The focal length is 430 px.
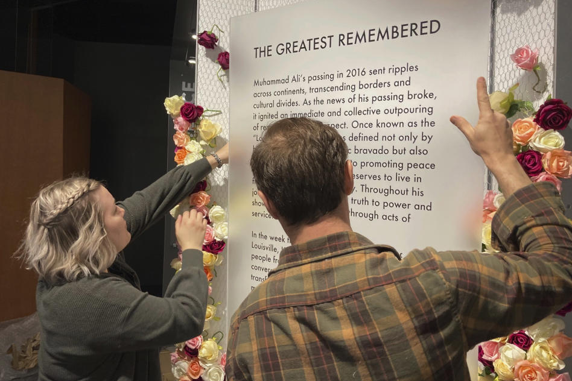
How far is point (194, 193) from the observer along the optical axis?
6.85 feet

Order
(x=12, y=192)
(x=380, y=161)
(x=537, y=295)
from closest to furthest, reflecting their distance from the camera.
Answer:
(x=537, y=295) → (x=380, y=161) → (x=12, y=192)

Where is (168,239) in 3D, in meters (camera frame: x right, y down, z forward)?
(-1.03, 0.43, 3.76)

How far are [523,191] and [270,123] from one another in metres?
1.08

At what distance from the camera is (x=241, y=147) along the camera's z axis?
1.89m

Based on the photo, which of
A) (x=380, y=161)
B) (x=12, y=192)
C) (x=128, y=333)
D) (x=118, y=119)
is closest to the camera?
(x=128, y=333)

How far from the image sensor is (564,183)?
4.52 feet

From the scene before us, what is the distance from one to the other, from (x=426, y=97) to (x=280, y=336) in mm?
961

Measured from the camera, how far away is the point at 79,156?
3.87 m

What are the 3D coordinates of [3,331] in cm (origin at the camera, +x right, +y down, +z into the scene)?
(-216, 108, 331)

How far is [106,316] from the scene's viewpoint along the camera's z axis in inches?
48.1

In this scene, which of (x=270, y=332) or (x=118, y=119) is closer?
(x=270, y=332)

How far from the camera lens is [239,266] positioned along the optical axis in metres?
1.95

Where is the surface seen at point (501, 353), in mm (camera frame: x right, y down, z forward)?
(675, 511, 1357)

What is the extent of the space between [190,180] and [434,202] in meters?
1.07

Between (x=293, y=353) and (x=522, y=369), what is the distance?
0.91m

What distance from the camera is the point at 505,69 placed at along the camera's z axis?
4.73 ft

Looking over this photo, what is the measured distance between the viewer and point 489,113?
1.02 meters

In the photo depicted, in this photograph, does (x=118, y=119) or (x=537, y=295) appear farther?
(x=118, y=119)

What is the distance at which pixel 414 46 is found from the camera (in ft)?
4.65

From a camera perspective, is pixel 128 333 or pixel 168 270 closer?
pixel 128 333

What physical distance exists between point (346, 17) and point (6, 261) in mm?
3224

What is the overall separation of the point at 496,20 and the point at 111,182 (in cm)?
358
